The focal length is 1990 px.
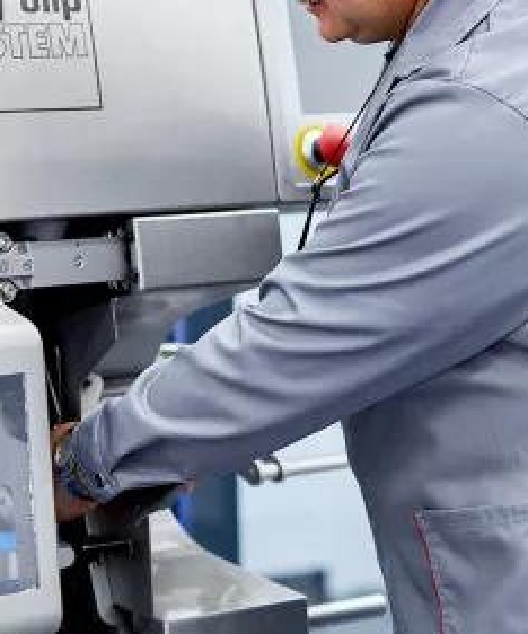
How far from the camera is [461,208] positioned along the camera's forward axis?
1.56 metres

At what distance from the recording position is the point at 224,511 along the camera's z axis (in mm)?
3268

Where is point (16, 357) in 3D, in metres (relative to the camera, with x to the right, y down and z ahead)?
(-0.20, 0.03, 1.60)

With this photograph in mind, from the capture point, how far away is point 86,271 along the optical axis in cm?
172

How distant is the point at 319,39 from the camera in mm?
2034

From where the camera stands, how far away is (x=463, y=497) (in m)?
1.66

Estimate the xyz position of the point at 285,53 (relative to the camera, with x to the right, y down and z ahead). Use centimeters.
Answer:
(2, -25, 187)

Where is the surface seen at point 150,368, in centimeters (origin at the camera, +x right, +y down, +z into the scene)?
(-10, 4, 172)

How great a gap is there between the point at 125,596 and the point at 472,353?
17.5 inches

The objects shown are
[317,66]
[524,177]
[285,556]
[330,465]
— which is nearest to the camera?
[524,177]

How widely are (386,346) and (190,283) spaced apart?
23cm

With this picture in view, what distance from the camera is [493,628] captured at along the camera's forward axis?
167 centimetres

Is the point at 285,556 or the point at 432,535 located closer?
the point at 432,535

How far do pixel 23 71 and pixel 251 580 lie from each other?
1.81 ft

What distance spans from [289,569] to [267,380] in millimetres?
1882

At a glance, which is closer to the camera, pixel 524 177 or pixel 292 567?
pixel 524 177

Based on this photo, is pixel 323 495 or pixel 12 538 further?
pixel 323 495

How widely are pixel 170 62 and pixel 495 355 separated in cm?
39

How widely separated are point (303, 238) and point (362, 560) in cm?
181

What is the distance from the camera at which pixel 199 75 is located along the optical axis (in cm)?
177

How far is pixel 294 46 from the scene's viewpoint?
202 cm

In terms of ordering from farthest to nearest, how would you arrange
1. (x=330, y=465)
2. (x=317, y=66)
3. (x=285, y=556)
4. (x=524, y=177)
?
(x=285, y=556)
(x=330, y=465)
(x=317, y=66)
(x=524, y=177)

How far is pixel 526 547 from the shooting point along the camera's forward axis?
5.40 ft
